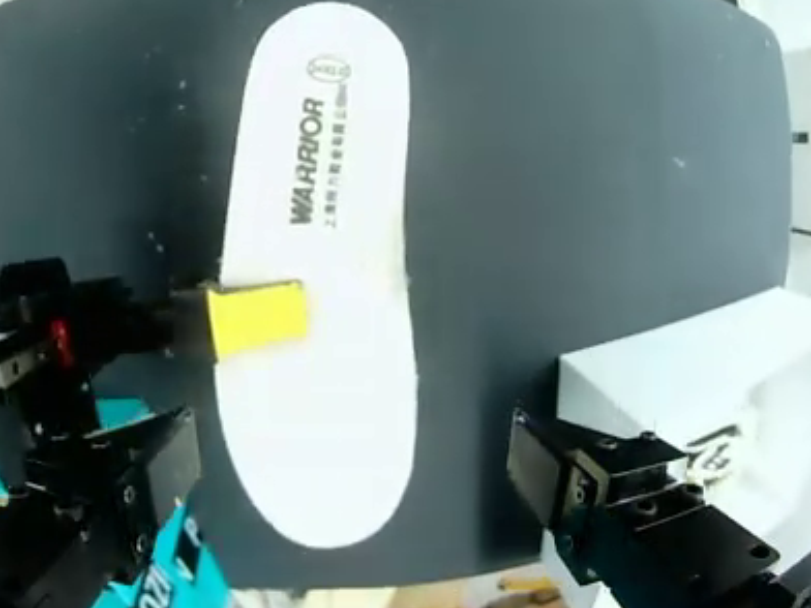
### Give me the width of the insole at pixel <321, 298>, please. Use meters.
0.073

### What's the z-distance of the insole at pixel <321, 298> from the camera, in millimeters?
170

